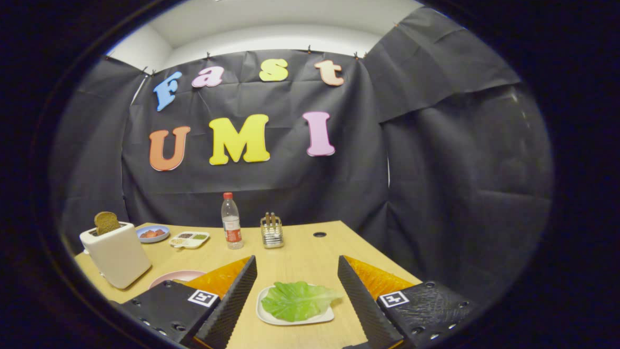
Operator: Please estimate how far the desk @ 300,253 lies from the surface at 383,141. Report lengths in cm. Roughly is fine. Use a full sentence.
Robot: Measured point to point, the desk @ 300,253 and the surface at 383,141 are 90 centimeters apart.
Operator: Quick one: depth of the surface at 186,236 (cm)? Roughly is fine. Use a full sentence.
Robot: From where the picture was taken, the surface at 186,236 is about 53 centimeters away.
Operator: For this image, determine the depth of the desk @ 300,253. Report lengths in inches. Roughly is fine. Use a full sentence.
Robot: The range from the camera to the desk @ 300,253 is 19 inches.
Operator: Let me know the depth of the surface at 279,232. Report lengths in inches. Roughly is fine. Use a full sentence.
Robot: The surface at 279,232 lies at roughly 22 inches from the camera.
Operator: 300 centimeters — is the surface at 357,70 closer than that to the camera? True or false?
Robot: true
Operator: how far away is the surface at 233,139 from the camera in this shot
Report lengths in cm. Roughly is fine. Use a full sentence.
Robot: In camera coordinates, the surface at 233,139 has a depth of 89 centimeters.
